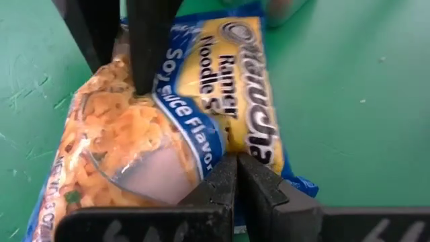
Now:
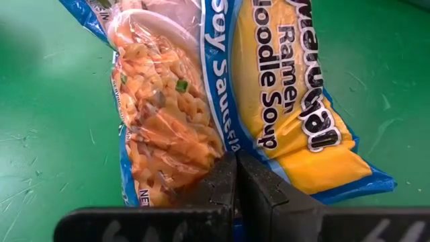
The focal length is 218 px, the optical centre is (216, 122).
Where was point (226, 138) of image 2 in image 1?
moved
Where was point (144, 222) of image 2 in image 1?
on the gripper
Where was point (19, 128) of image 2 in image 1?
out of view
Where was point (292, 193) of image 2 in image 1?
on the gripper
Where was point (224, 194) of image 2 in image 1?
on the gripper
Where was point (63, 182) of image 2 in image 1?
out of view
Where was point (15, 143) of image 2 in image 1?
out of view
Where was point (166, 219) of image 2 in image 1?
on the gripper
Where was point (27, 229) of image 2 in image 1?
out of view
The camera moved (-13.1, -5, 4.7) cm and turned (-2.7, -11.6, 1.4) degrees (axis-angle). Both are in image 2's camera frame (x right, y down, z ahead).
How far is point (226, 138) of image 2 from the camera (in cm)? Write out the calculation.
Match in image 1: it moved, so can't triangulate
Estimated depth ≈ 9.9 cm
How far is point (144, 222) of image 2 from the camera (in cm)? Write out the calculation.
Match in image 1: it moves with the camera, so can't triangulate
Estimated depth ≈ 3.5 cm
